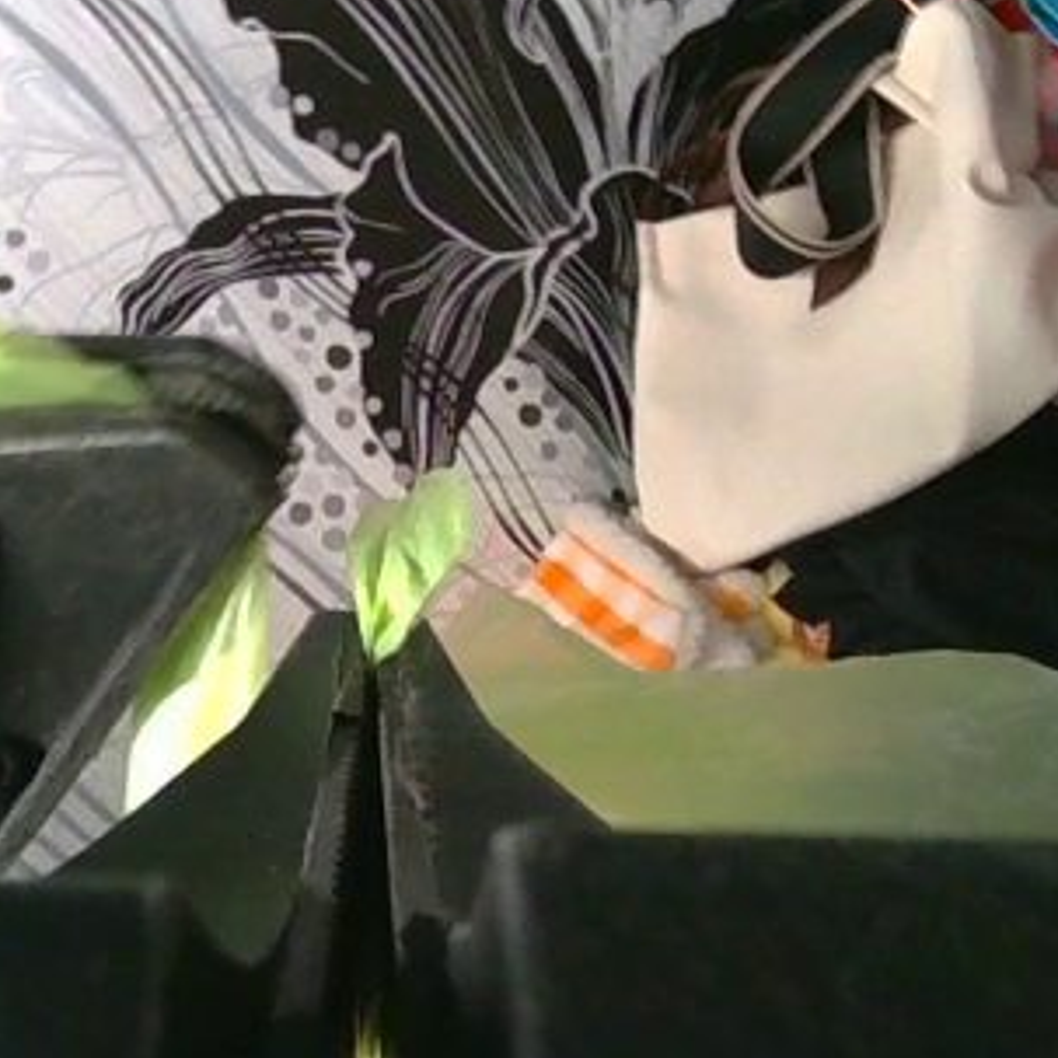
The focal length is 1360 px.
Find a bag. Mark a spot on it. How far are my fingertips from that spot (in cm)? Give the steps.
Where the fingertips would meet: pixel (364, 634), depth ≈ 14.9 cm
Bag: pixel (797, 392), depth ≈ 71.5 cm
Ahead = object depth − fingertip depth = 71.5 − 14.9 = 56.6 cm
Right of the fingertips ≈ 22.8 cm
Down from the fingertips ≈ -5.7 cm
Total distance = √(ahead² + right² + down²) = √(56.6² + 22.8² + (-5.7)²) = 61.3 cm
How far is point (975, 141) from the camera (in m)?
0.584
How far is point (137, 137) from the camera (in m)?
0.718
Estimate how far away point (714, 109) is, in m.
0.802
